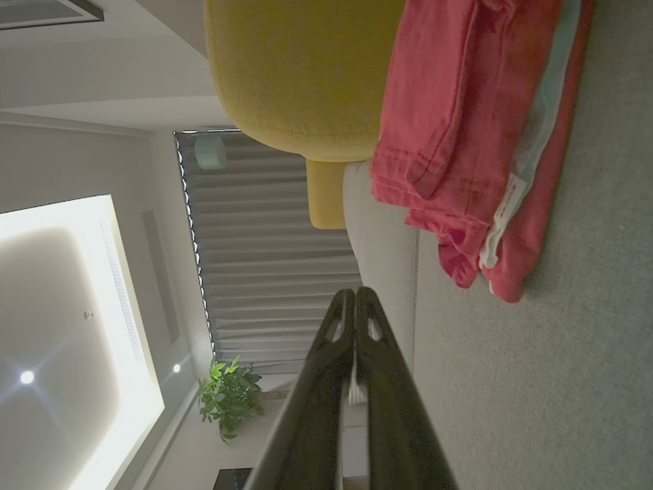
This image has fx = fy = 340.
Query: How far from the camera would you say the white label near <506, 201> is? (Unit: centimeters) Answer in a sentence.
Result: The z-distance from the camera to the white label near <506, 201> is 17.0 centimeters.
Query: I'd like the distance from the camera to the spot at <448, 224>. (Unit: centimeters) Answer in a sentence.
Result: Seen from the camera, the spot at <448, 224> lies at a depth of 24.8 centimeters.
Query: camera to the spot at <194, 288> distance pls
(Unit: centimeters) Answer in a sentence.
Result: The spot at <194, 288> is at a depth of 412.0 centimeters.
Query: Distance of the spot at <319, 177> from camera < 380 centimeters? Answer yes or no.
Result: Yes
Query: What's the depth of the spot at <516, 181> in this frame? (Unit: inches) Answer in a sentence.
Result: The spot at <516, 181> appears at a camera distance of 6.4 inches.
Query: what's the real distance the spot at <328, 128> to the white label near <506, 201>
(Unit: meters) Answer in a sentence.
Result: The segment joining the spot at <328, 128> and the white label near <506, 201> has a length of 0.410 meters.
